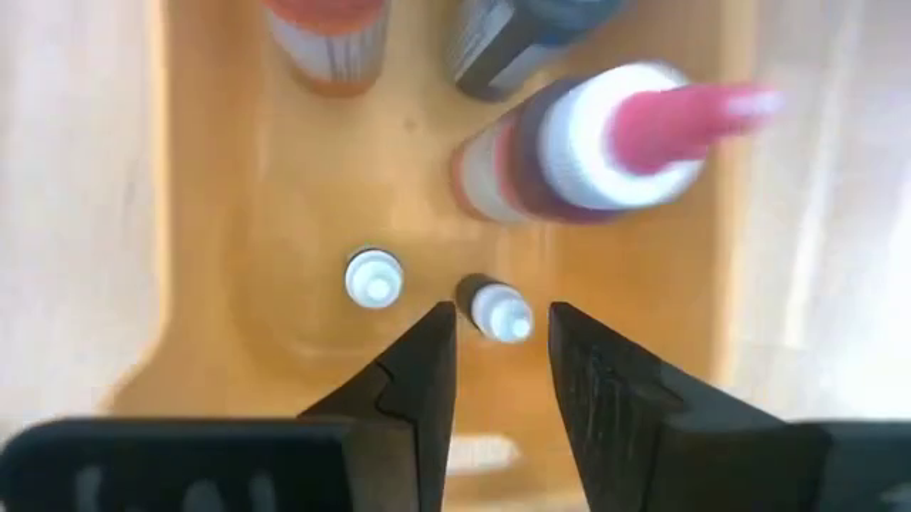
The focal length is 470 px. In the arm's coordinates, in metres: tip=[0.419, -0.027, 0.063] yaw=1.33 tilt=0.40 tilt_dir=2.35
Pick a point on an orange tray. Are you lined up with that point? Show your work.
Orange tray: pixel (302, 175)
Going straight down, the gripper lands at: (439, 299)
Error right in the picture ≈ -0.052 m
Error up in the picture ≈ 0.047 m
Picture right, in the arm's axes = (cos(yaw), sin(yaw)) = (cos(1.33), sin(1.33)) = (0.238, 0.971)
Picture up, in the arm's axes = (-sin(yaw), cos(yaw)) = (-0.971, 0.238)
Move = error right × picture right + error up × picture up = -0.052 × (0.238, 0.971) + 0.047 × (-0.971, 0.238) = (-0.058, -0.039) m
Goal = tip + move = (0.419, -0.027) + (-0.058, -0.039) = (0.361, -0.066) m
Length of the move = √((-0.058)² + (-0.039)²) = 0.070 m
Lined up (within 0.02 m)? 0.070 ≥ 0.02, so no
